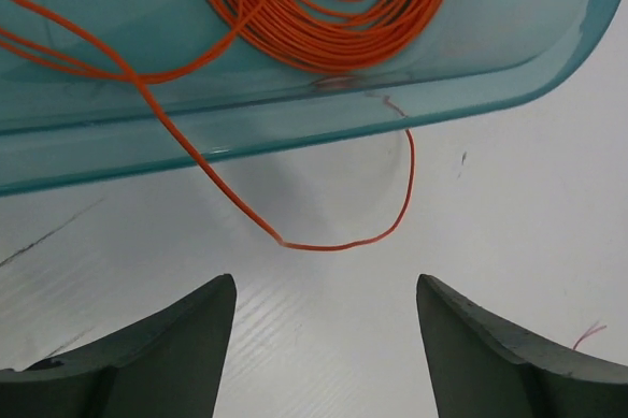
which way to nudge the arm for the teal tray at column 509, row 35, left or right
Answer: Right.
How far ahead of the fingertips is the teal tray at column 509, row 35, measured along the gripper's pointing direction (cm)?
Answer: 16.9 centimetres.
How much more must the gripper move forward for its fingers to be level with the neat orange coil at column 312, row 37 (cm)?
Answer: 11.1 centimetres.
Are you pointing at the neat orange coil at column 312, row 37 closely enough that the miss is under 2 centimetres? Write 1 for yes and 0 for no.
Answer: 0
